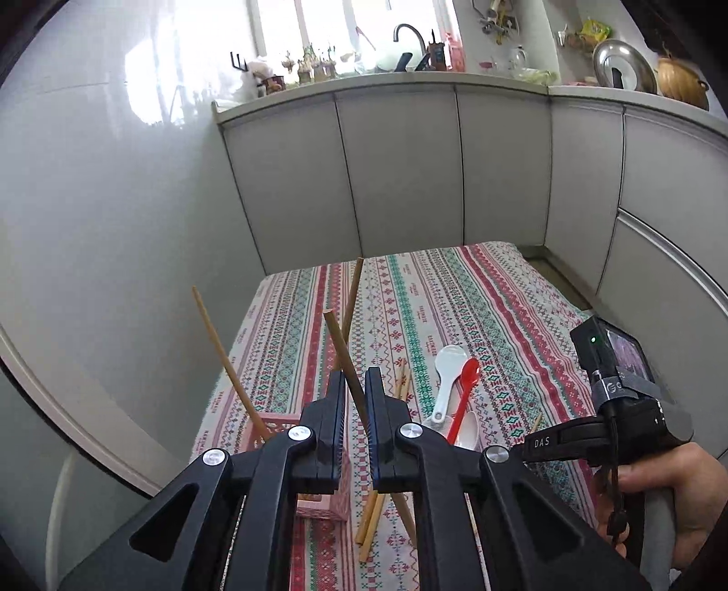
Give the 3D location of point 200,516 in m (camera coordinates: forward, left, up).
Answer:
(0.046, 0.038, -0.051)

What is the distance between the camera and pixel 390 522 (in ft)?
0.69

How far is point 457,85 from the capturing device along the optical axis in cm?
67.0

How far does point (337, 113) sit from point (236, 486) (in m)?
0.97

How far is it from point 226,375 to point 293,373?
0.380 feet

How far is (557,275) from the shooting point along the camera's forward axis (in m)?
0.97

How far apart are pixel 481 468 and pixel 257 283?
3.449 feet

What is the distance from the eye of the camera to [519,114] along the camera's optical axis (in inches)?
27.67

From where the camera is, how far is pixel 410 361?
0.38 metres

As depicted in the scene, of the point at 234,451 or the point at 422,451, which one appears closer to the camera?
the point at 422,451

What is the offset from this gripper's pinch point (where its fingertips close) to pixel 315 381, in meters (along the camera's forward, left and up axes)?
(0.243, 0.054, -0.068)

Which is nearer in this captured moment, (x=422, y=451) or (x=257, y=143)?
(x=422, y=451)

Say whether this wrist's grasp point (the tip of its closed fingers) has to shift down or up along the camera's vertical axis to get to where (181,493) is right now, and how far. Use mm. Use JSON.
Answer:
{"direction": "down", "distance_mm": 17}

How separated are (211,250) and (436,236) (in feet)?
2.60

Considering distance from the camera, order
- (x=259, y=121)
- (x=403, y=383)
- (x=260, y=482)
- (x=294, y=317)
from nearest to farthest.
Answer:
1. (x=260, y=482)
2. (x=403, y=383)
3. (x=294, y=317)
4. (x=259, y=121)

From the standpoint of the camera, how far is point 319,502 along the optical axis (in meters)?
0.15

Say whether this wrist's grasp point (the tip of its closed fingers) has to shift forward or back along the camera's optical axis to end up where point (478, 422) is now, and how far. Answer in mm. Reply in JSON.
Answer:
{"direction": "forward", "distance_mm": 148}

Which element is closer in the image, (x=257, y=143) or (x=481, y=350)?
(x=481, y=350)

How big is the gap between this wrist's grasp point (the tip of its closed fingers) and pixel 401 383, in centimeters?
23.4

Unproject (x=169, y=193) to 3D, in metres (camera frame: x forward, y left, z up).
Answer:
(0.529, 0.451, 0.276)

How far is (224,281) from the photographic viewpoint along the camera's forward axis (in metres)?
0.79

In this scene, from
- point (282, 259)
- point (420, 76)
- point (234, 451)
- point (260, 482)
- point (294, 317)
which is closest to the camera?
point (260, 482)

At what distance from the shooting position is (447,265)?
55.3 cm

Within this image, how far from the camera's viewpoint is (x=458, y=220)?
979 mm

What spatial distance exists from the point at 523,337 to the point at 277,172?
0.89 m

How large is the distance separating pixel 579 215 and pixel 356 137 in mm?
844

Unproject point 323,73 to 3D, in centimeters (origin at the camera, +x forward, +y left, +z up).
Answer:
(106.5, 16.4, 120.9)
